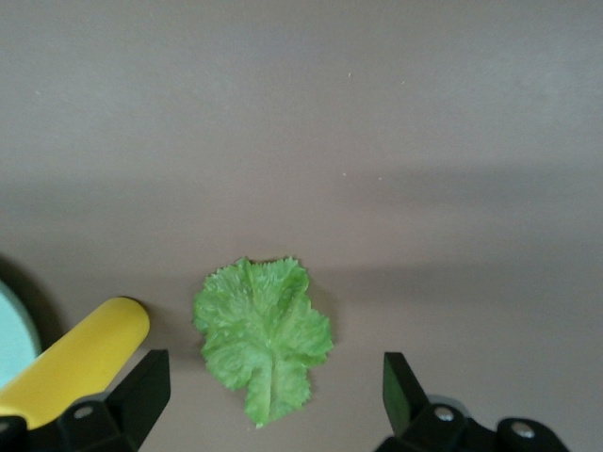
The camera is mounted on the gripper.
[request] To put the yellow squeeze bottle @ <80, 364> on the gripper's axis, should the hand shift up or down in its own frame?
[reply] Down
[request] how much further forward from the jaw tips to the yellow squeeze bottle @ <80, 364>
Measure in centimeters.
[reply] Approx. 6.9cm
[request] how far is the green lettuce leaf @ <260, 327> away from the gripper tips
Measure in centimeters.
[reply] Approx. 14.5cm
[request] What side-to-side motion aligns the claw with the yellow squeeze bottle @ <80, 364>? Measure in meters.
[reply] 0.134m to the left
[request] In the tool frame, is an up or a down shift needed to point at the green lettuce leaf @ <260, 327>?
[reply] Down
